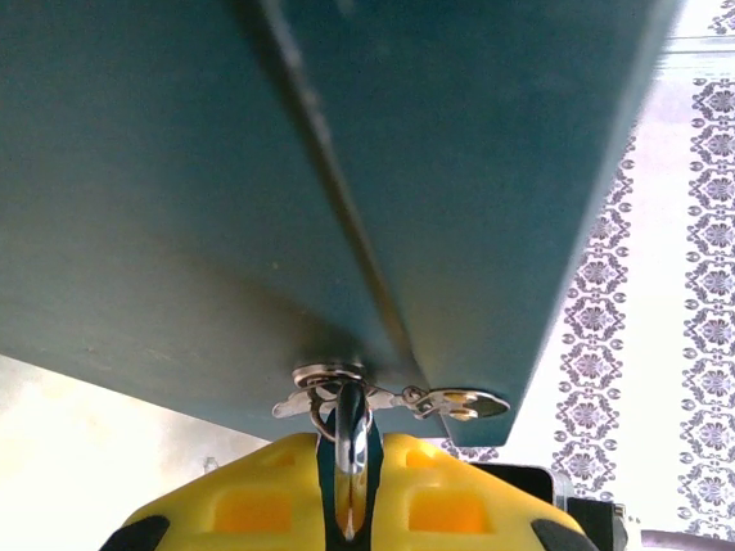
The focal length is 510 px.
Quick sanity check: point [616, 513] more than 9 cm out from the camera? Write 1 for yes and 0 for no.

1

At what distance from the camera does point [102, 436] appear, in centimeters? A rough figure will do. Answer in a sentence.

In camera coordinates, point [102, 436] has a depth of 13 cm.

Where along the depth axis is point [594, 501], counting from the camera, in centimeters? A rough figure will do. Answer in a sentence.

Seen from the camera, point [594, 501] lies at a depth of 20 cm.

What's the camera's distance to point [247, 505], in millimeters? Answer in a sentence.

Point [247, 505] has a depth from the camera of 71 mm.

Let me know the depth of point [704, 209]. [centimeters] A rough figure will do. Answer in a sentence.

From where the picture was taken, point [704, 209] is about 64 cm away.

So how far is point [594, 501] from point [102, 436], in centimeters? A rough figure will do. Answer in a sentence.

The real-world distance between point [594, 501] and point [102, 436] is approximately 18 cm.

